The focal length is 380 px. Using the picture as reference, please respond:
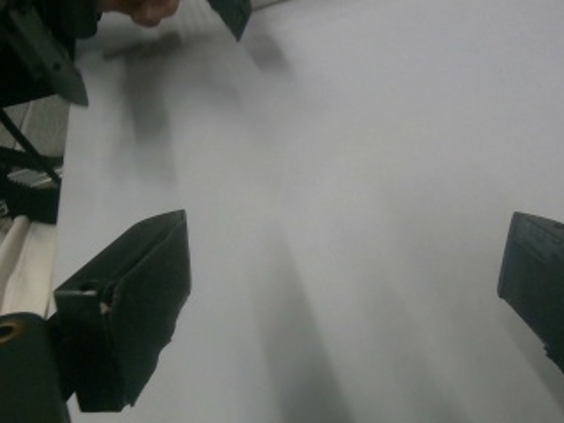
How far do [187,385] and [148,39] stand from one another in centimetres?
28.1

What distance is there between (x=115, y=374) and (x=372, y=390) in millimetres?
88

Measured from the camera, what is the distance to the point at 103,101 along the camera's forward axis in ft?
0.89

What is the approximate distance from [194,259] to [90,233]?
61 mm

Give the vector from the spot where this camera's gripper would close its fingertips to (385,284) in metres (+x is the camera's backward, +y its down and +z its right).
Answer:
(-0.033, 0.022, 0.024)

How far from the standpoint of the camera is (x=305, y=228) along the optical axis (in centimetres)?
16.9

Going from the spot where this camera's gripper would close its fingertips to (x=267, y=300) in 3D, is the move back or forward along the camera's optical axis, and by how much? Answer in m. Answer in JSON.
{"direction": "forward", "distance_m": 0.040}

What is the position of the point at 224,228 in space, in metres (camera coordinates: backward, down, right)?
(-0.178, 0.008, -0.026)

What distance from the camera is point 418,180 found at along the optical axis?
0.17 meters

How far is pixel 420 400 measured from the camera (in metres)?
0.12

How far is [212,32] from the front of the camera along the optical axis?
304 millimetres

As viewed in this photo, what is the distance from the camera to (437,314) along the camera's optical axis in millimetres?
134

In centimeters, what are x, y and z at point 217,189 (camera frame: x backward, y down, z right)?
(-19.5, -1.1, -3.2)

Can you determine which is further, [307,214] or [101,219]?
[101,219]

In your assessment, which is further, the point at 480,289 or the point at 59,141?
the point at 59,141

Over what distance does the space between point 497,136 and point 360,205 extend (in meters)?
0.08

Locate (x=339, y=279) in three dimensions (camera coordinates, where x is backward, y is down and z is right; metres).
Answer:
(-0.150, 0.027, 0.023)

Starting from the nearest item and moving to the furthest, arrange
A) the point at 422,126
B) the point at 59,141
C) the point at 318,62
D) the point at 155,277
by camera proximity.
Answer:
the point at 155,277, the point at 422,126, the point at 318,62, the point at 59,141

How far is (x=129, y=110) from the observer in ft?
0.85

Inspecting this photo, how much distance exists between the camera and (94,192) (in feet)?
0.70

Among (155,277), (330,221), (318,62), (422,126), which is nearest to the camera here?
(155,277)

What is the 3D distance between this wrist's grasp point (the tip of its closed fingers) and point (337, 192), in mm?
69

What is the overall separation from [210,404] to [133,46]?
288 mm

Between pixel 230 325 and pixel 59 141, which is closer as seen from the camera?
pixel 230 325

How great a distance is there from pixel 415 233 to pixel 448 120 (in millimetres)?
75

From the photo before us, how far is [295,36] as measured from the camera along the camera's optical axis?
0.28 m

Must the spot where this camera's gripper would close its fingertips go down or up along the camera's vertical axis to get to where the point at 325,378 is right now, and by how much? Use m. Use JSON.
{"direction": "down", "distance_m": 0.050}
